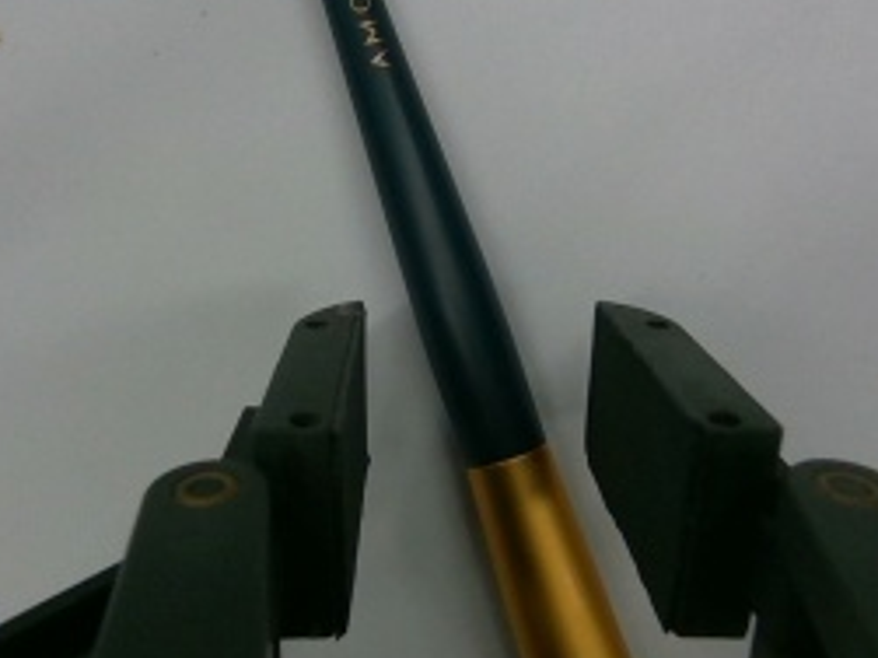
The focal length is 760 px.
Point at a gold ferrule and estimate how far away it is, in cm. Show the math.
Pixel: (564, 635)
Edges: (507, 615), (604, 586)
Span in the image = sqrt((604 - 507)**2 + (615 - 586)**2) = 101 px
True span ~ 1.3 cm
Distance = focal length * true span / span in the image = 760 * 1.3 / 101 = 9.8 cm
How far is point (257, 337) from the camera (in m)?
0.119
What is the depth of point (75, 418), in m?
0.117
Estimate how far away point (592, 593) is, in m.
0.094
